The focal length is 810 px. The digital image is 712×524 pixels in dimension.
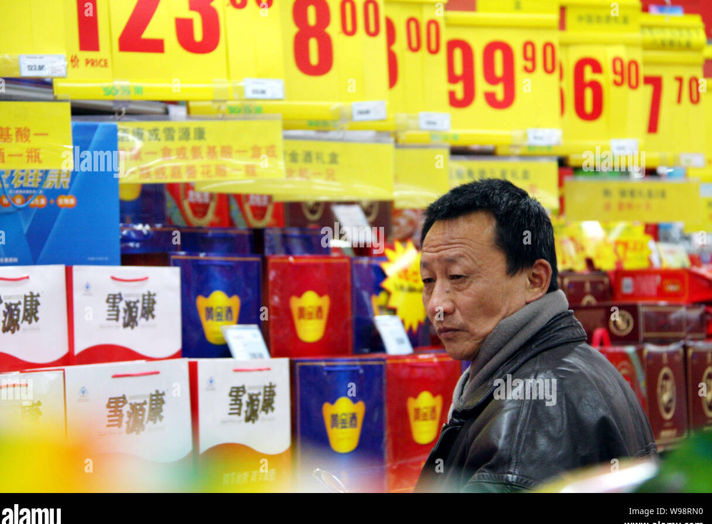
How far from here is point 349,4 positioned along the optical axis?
436 centimetres

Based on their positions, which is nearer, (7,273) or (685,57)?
(7,273)

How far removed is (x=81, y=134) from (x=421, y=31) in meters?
2.27

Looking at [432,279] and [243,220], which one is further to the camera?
[243,220]

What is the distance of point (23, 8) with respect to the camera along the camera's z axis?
3.32 m

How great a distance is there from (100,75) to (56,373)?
1370 mm

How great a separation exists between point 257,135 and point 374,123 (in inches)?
35.6

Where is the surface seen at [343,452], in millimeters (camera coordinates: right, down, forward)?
(-60, 912, 3873)

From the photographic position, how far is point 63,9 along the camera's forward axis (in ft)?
11.2

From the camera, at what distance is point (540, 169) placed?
5430mm

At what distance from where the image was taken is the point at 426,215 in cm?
202

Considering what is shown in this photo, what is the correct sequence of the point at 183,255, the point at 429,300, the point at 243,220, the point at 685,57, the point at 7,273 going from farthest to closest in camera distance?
the point at 685,57 > the point at 243,220 > the point at 183,255 > the point at 7,273 > the point at 429,300

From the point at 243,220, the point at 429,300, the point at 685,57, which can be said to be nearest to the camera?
the point at 429,300

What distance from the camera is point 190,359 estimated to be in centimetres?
349

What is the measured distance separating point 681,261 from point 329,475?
710 centimetres

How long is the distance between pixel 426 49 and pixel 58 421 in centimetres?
310

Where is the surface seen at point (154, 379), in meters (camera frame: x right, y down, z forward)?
(-0.81, 0.47, 3.25)

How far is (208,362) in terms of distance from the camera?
3.49 metres

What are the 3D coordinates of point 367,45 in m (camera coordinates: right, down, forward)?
(0.06, -1.17, 4.37)

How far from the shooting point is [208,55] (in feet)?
12.4

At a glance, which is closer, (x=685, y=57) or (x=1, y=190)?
(x=1, y=190)

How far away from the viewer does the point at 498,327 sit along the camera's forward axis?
172cm

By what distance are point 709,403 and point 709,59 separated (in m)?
2.87
